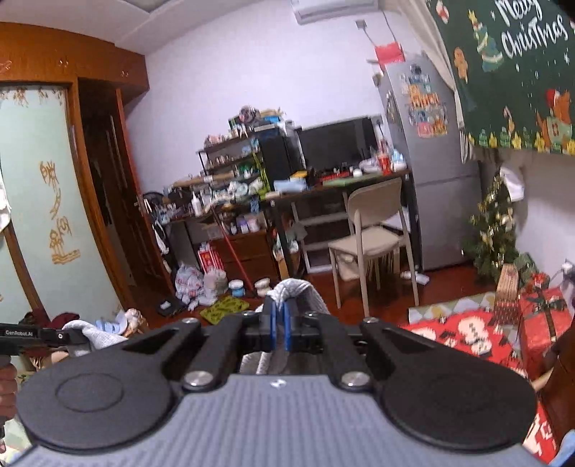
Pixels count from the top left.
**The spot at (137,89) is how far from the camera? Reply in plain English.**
Roughly 2.31 m.

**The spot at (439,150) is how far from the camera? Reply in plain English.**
Roughly 1.40 m.

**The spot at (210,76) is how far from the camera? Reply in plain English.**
Roughly 2.17 m.

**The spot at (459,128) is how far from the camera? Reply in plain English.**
Roughly 1.17 m.

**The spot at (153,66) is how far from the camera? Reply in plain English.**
Roughly 2.30 m.

